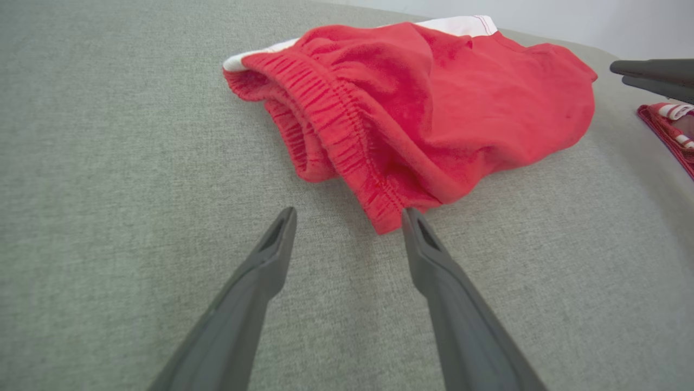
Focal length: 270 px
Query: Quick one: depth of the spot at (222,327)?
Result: Around 6.1 centimetres.
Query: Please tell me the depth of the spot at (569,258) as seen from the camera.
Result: Its depth is about 15.7 centimetres.
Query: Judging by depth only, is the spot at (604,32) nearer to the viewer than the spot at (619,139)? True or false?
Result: false
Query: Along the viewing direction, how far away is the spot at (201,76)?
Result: The camera is 16.1 centimetres from the spot at (201,76).
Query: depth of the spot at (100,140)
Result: Roughly 12.6 centimetres from the viewpoint.
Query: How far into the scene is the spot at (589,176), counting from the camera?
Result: Its depth is about 19.9 centimetres.
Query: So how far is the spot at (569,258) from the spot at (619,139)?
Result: I'd say 18.1 centimetres.
